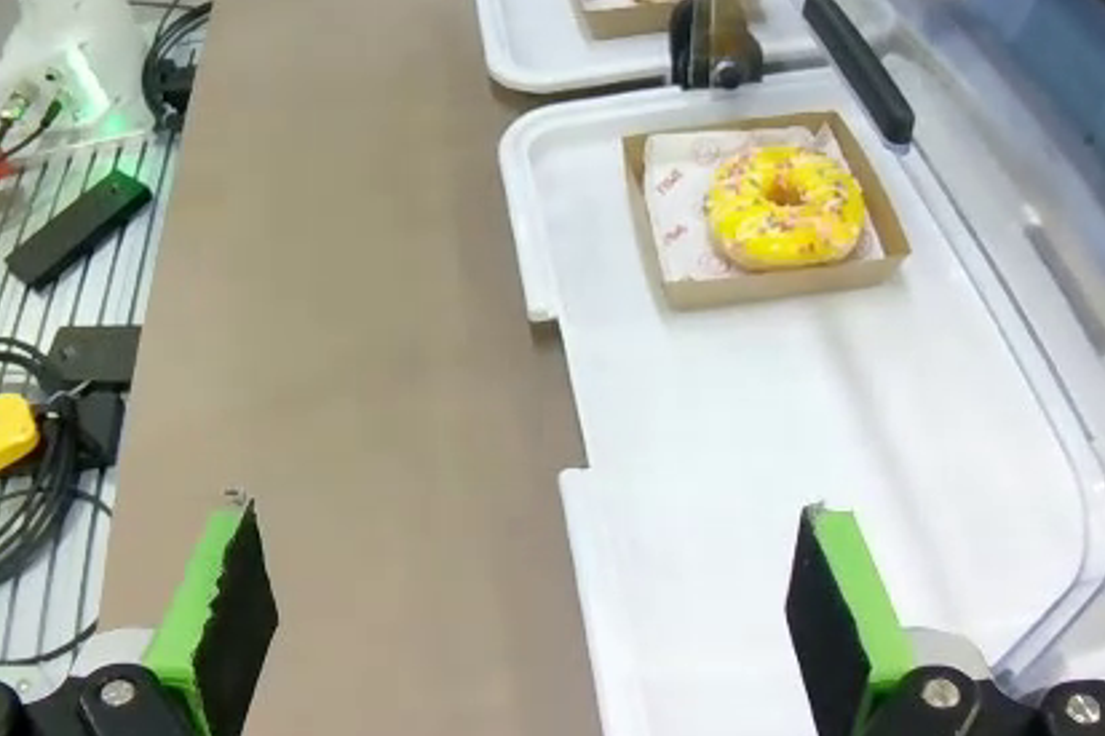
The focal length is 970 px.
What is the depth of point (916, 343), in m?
0.488
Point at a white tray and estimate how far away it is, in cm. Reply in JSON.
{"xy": [892, 400], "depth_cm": 46.6}
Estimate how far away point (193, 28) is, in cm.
106.4
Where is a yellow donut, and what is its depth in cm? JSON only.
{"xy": [785, 210], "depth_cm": 52.9}
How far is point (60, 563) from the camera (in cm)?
63.4
